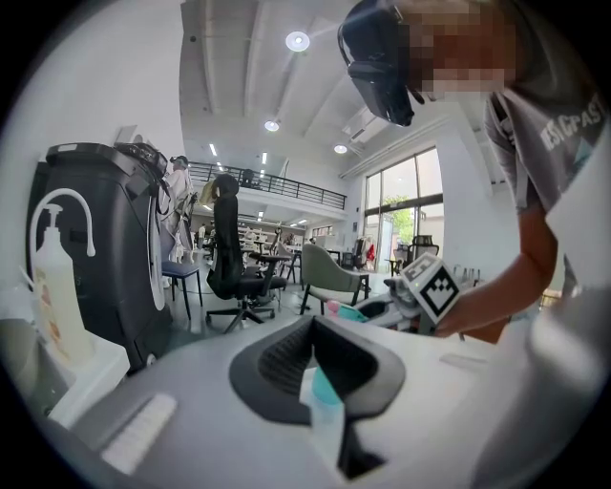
The surface at (218, 237) lies at roughly 96 cm from the camera.
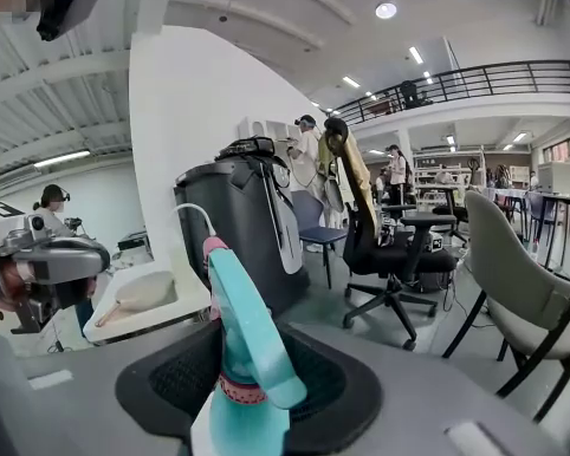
The surface at (146, 203) lies at roughly 98 cm from the camera.
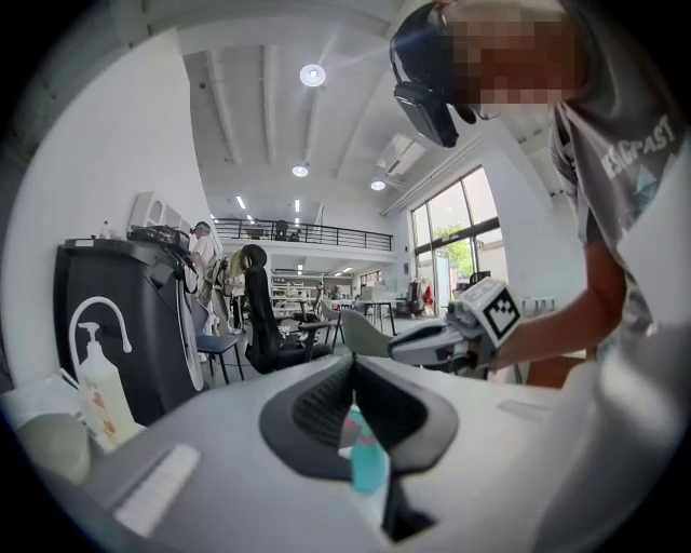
The surface at (408, 314) lies at roughly 611 cm from the camera.
